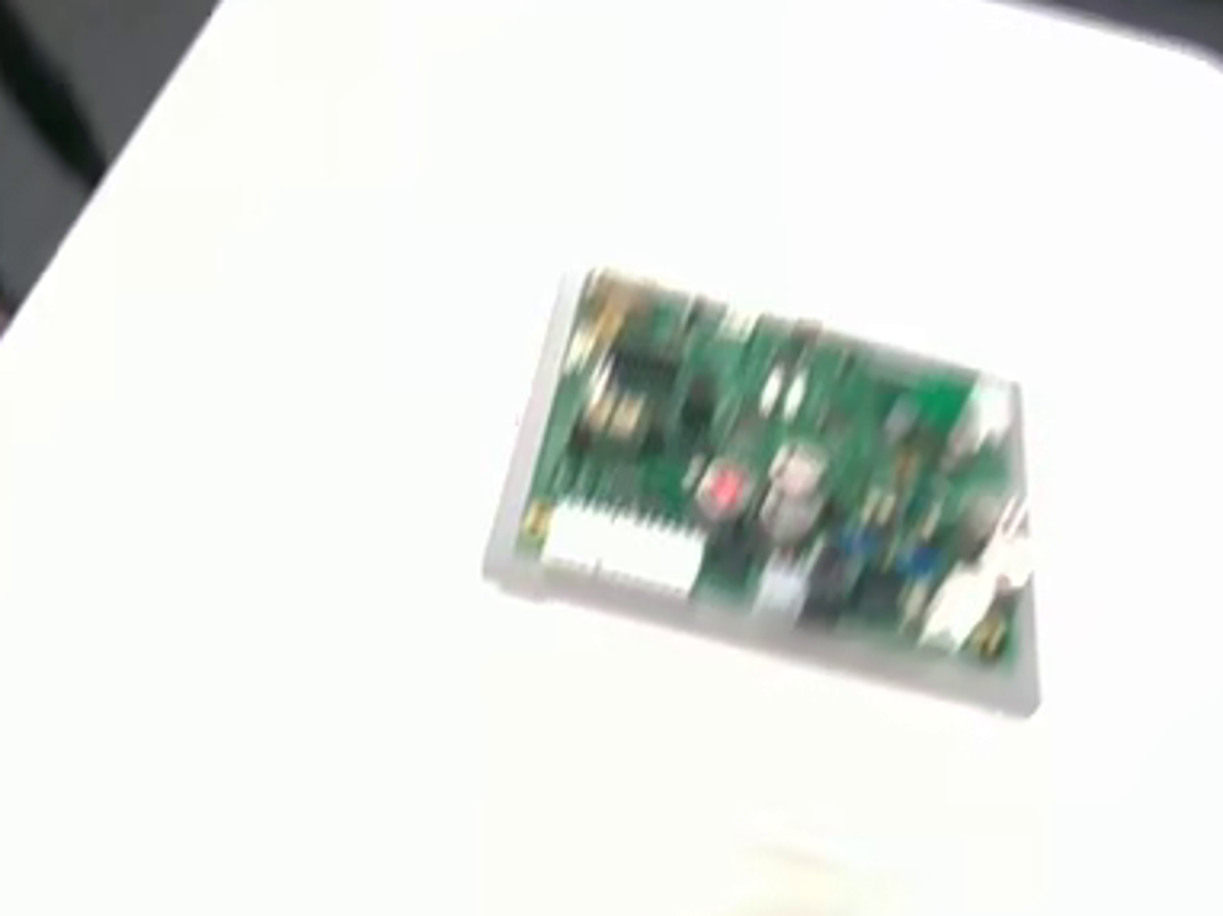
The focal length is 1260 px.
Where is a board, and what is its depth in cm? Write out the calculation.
Location: (818, 491)
Edges: (530, 413), (1030, 549)
Size in pixels = sqrt((1030 - 530)^2 + (549 - 413)^2) = 518 px
True size: about 18.7 cm
Distance from the camera = focal length * true size / size in pixels = 1260 * 18.7 / 518 = 45.5 cm
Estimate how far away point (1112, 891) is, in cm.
55.1
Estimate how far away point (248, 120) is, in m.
0.745
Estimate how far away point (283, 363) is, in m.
0.640
